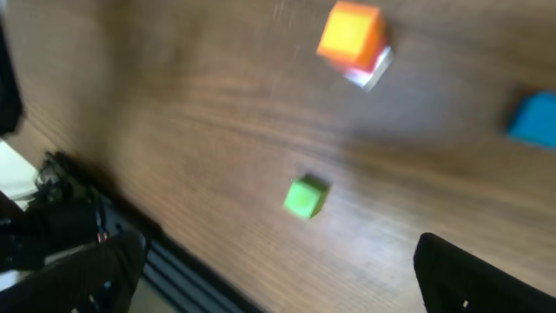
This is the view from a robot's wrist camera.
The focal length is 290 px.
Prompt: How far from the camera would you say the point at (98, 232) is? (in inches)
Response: 14.5 inches

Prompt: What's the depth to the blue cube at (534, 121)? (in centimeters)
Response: 16.7 centimeters

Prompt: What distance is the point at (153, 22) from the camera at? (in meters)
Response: 0.343 meters

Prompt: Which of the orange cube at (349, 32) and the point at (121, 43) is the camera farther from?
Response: the point at (121, 43)

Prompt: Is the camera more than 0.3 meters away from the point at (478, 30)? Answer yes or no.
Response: no

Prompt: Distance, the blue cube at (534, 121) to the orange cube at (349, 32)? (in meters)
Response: 0.121 meters

